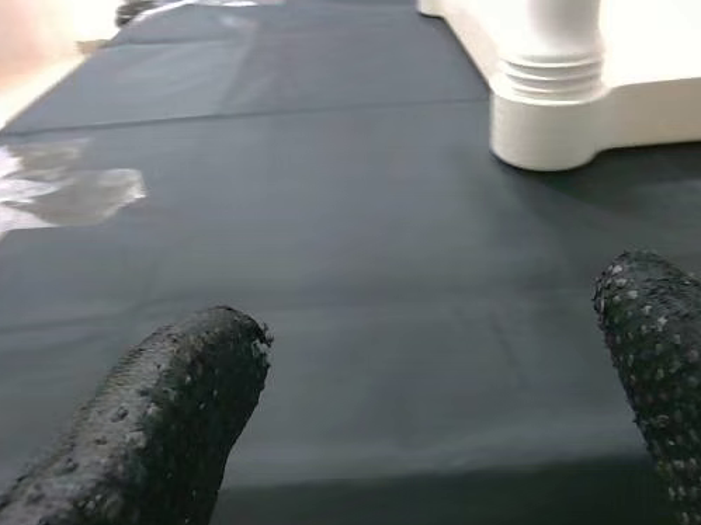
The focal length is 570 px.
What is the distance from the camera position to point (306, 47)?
0.487 meters

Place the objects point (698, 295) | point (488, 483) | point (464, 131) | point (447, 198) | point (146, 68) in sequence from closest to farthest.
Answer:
point (698, 295) → point (488, 483) → point (447, 198) → point (464, 131) → point (146, 68)

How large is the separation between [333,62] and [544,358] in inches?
13.36

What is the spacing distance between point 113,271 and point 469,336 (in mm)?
143

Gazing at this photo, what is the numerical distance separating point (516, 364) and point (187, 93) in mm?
334

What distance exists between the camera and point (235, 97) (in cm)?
40.0

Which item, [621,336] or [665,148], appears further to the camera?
[665,148]

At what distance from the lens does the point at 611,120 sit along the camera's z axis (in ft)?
0.869

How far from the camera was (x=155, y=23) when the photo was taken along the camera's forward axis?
0.614 m

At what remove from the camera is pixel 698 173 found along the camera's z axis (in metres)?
0.248

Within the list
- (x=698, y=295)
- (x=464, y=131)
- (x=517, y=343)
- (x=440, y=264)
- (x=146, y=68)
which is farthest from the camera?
(x=146, y=68)

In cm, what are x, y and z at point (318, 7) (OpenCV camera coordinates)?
(-3.3, -26.6, 60.4)

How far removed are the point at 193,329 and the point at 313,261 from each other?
5.51 inches

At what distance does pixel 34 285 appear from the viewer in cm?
23.0

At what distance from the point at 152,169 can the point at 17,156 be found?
0.308 ft

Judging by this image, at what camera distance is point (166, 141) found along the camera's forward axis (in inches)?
13.59

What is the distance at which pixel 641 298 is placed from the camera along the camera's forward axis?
0.083m

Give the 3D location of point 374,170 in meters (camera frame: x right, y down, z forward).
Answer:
(0.012, -0.046, 0.285)

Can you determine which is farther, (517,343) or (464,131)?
(464,131)

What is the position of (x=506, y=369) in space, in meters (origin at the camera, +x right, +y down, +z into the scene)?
(0.046, 0.031, 0.165)

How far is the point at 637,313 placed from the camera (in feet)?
0.273
